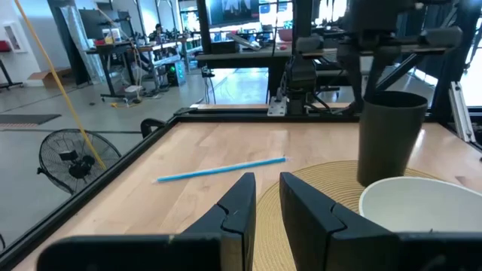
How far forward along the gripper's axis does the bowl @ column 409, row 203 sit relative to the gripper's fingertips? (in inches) I'd say 6.5 inches.
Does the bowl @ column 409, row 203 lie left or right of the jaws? The bowl @ column 409, row 203? right.
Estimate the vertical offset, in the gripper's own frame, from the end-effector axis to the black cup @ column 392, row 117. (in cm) The gripper should go 2.4 centimeters down.
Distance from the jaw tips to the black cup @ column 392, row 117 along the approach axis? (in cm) Still 20.0 centimeters.
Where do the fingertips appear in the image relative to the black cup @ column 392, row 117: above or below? The fingertips appear below the black cup @ column 392, row 117 in the image.
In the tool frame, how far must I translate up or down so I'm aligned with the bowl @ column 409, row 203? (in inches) Move 5.0 inches down.
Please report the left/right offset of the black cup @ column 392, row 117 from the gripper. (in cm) Estimate: 17.7 centimeters right.
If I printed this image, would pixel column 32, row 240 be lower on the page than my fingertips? Yes.
